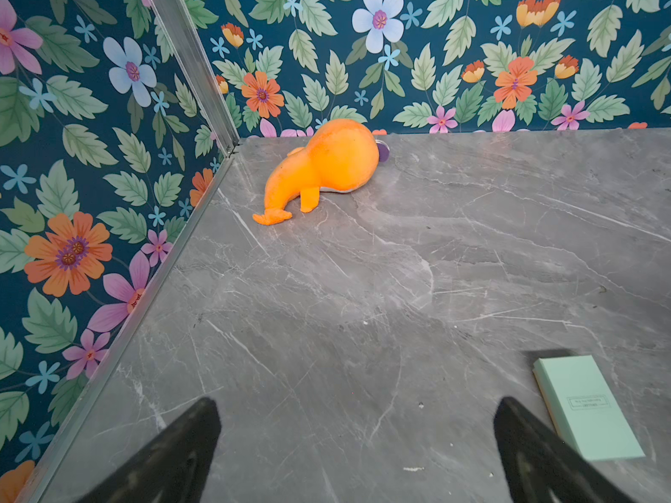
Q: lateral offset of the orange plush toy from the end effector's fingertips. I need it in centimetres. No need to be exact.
Left: 4 cm

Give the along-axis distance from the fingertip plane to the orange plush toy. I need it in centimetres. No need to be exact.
38 cm

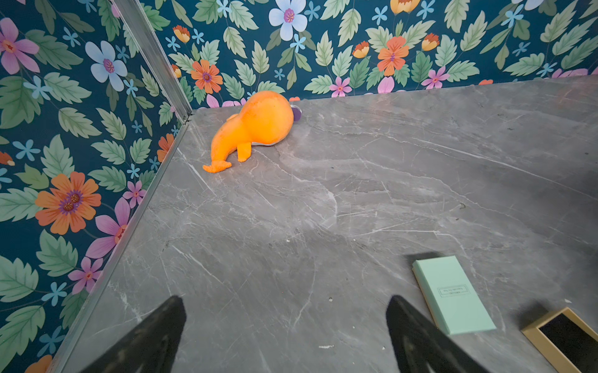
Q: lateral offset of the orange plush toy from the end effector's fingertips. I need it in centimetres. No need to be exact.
Left: 6 cm

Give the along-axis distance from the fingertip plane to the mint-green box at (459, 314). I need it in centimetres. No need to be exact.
9 cm

